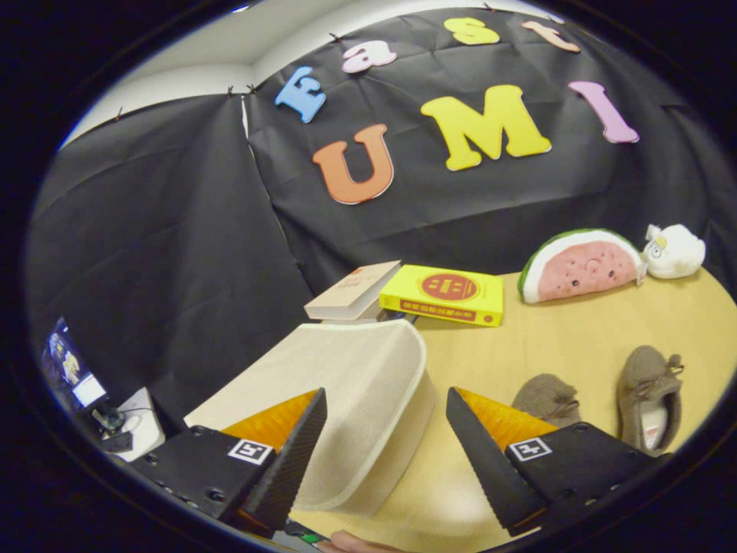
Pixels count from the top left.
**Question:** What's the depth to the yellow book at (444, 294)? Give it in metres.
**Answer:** About 0.487m.

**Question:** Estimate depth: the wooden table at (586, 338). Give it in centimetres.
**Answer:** About 27.4cm.

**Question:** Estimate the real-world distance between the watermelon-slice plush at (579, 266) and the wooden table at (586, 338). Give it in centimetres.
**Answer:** About 17.4cm.

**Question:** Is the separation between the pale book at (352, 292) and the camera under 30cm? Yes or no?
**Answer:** No.

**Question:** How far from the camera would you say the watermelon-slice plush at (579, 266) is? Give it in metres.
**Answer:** About 0.357m.

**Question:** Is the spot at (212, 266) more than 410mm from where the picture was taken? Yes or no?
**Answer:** Yes.

